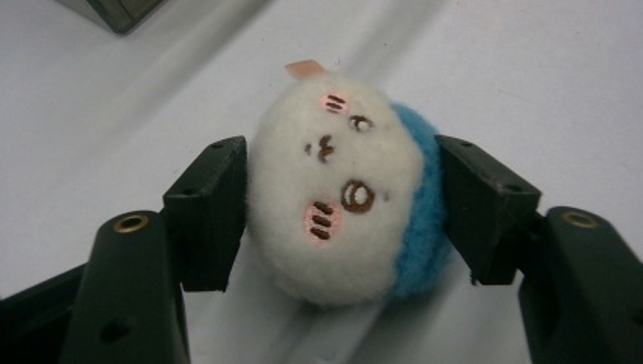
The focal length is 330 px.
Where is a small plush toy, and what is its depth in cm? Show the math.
Location: (344, 190)
Edge pixels: (248, 192), (439, 168)
Apparent size = √((439 - 248)² + (192 - 168)²) = 193 px
Actual size ≈ 5.3 cm
Depth = focal length × actual size / apparent size = 330 × 5.3 / 193 = 9.1 cm
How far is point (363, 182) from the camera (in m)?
0.083
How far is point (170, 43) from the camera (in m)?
0.146
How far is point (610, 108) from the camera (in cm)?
10.8
